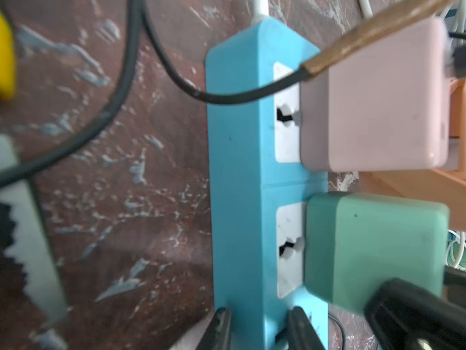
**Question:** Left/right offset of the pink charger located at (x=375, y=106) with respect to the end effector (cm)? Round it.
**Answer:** 4cm right to line up with the pink charger located at (x=375, y=106).

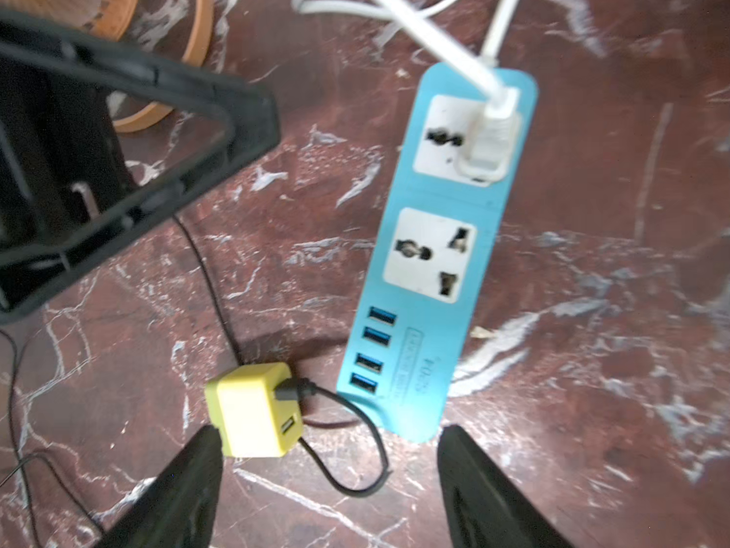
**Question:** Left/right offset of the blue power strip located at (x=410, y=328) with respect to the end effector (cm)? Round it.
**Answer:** 4cm right to line up with the blue power strip located at (x=410, y=328).

